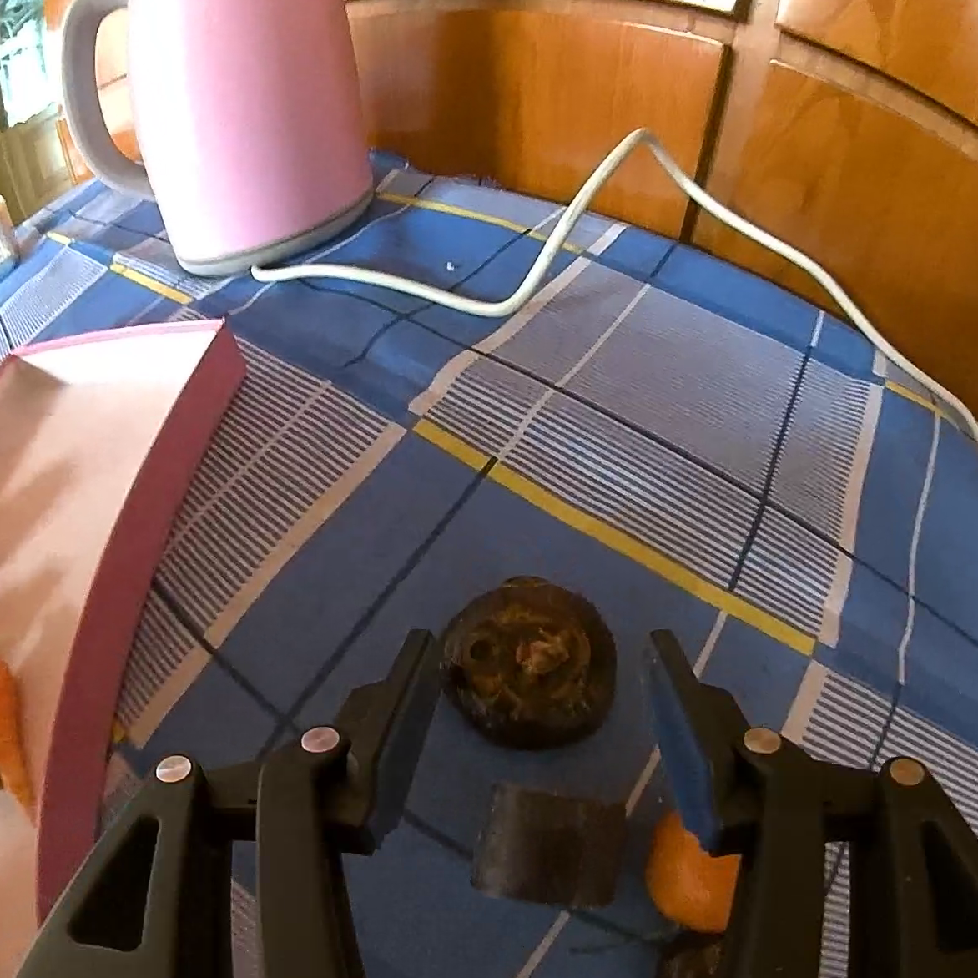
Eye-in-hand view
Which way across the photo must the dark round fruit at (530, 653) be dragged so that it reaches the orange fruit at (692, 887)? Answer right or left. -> right
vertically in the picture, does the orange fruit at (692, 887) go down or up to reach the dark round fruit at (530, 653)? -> up
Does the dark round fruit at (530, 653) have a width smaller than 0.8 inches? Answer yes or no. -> no
